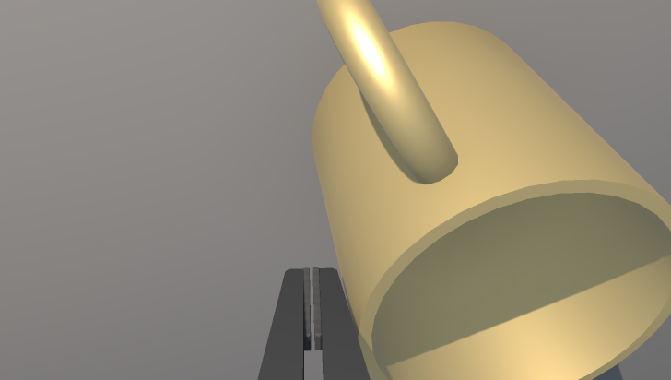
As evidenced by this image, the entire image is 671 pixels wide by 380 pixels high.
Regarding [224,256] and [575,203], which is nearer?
[575,203]

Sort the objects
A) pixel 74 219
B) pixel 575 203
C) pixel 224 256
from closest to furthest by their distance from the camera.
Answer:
pixel 575 203, pixel 74 219, pixel 224 256

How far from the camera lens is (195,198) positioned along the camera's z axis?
19.4 centimetres

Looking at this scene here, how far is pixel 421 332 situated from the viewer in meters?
0.16

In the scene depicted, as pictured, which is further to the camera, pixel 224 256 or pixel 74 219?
pixel 224 256

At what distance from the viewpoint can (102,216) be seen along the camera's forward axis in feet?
0.63

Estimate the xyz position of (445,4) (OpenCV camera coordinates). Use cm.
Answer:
(3.2, -5.4, 16.7)

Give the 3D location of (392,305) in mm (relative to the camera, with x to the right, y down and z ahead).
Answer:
(17, 34, 166)

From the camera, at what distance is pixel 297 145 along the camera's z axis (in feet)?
0.62

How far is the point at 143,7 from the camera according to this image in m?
0.15

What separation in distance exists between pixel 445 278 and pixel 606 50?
3.53 inches

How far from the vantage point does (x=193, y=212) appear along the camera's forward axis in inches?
7.78

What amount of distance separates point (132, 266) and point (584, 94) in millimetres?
171

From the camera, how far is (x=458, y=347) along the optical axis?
163 millimetres

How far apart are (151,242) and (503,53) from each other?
13.4cm

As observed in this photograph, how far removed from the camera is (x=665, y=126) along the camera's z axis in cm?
20.8

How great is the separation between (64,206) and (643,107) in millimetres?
202
